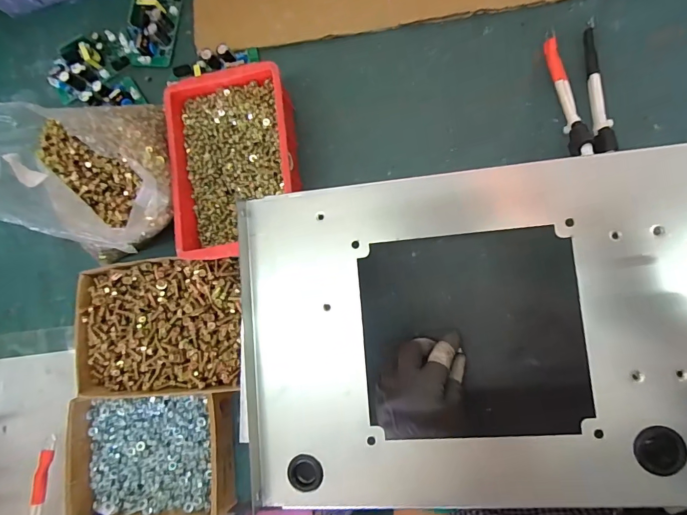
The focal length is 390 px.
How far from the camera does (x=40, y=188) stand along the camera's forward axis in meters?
0.44

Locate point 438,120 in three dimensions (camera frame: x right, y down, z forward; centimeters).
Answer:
(11.0, -15.5, 43.7)

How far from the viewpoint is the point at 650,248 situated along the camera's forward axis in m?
0.33

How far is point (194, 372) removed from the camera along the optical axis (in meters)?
0.42

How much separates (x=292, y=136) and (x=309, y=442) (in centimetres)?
32.1

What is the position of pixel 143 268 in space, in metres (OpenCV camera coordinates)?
(-0.219, 0.012, 0.448)

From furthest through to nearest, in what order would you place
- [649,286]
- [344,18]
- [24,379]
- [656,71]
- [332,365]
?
[24,379] > [344,18] > [656,71] > [649,286] > [332,365]

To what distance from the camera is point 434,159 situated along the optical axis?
1.430ft

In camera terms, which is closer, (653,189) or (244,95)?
(653,189)

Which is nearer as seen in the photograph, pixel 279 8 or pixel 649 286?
pixel 649 286

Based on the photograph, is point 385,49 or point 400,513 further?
point 385,49

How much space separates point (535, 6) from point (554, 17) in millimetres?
26

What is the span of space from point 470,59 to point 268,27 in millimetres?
246

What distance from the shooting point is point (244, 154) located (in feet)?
1.42

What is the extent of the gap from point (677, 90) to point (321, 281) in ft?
1.37

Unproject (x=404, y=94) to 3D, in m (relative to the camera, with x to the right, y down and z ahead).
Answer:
(0.072, -0.188, 0.447)

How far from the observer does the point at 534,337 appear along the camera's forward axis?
0.38 m

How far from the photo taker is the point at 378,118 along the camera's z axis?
0.45 metres

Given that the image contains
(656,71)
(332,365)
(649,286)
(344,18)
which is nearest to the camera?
(332,365)

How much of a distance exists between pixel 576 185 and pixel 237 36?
1.382 ft

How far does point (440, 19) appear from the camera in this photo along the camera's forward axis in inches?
17.49

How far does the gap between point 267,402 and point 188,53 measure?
1.449 feet

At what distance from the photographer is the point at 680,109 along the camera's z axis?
38.0cm
